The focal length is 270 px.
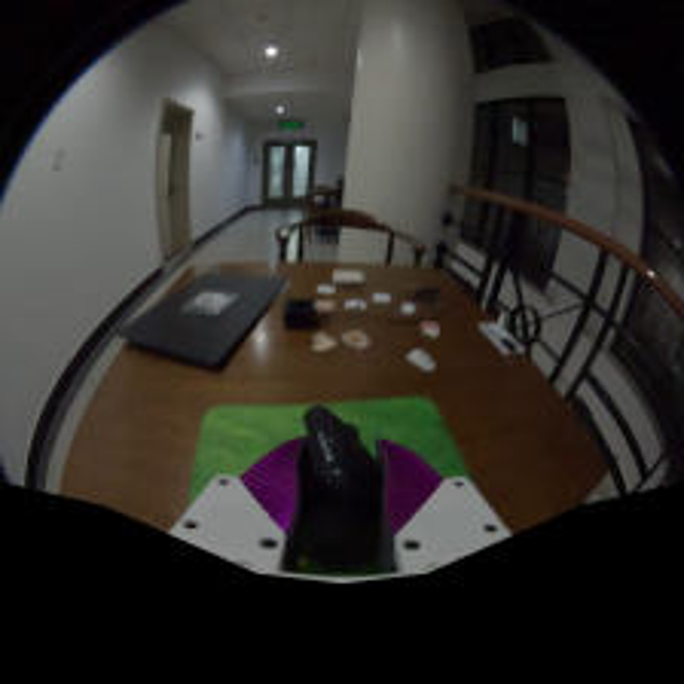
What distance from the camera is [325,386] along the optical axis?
31.4cm

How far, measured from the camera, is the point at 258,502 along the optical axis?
0.269 feet

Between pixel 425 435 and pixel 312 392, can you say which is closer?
pixel 425 435

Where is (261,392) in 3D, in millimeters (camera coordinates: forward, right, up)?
(295, -94, -59)

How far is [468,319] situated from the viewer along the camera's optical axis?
0.50 meters

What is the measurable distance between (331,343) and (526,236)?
196.31 inches

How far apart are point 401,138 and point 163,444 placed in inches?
64.72

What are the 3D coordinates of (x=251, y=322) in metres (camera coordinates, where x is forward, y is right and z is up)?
(0.400, -0.141, 0.030)

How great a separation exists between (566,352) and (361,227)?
109.7 cm

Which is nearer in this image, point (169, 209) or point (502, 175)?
point (169, 209)

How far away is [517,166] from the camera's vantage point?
3.19 meters

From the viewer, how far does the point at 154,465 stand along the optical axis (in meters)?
0.19

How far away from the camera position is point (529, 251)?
353.6cm

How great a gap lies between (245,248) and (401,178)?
8.197 ft

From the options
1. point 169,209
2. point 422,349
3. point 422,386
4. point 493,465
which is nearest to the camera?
point 493,465

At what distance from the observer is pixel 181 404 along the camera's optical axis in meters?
0.26

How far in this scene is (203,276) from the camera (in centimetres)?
55.3

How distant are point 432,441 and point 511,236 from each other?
1044 mm

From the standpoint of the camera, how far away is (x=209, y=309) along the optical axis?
41.4 cm

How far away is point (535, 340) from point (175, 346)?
111.5 cm

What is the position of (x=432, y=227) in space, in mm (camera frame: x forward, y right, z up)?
(1418, 529, 671)

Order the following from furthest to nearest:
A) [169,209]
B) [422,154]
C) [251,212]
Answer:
[251,212]
[169,209]
[422,154]
